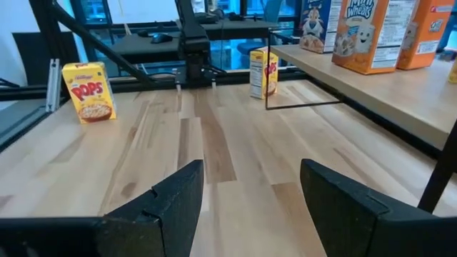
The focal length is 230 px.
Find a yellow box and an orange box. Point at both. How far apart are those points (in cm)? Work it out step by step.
Yellow box: at (259, 53), depth ≈ 57.0 cm
Orange box: at (410, 61), depth ≈ 28.6 cm
Gap in the image plane ≈ 18.6 cm
Depth gap = 57.0 − 28.6 = 28.4 cm
Straight-line distance = √(gap in the image plane² + depth gap²) = √(18.6² + 28.4²) = 33.9 cm
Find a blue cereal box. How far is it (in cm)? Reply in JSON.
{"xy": [323, 36], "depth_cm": 38.8}
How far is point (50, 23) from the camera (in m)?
0.581
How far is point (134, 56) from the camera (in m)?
1.001
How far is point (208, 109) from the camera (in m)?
0.572
